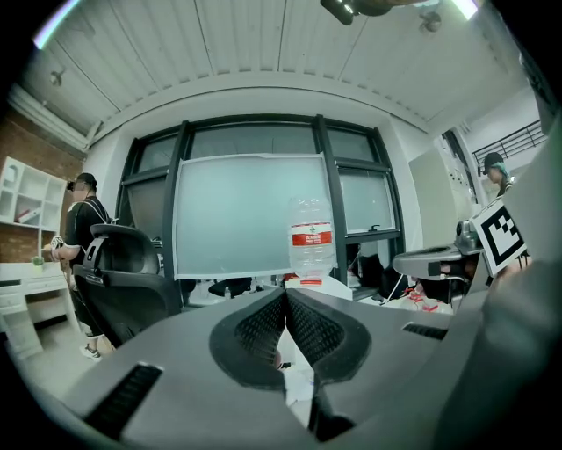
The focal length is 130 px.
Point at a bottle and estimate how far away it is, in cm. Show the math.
Location: (311, 233)
Endpoints: (289, 241), (333, 241)
Size in pixels = 333 - 289 = 44 px
True size: about 20.4 cm
Distance from the camera = focal length * true size / size in pixels = 130 * 20.4 / 44 = 60.3 cm
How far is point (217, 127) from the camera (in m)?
1.361
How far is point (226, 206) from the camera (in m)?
1.175
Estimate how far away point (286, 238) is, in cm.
117.8
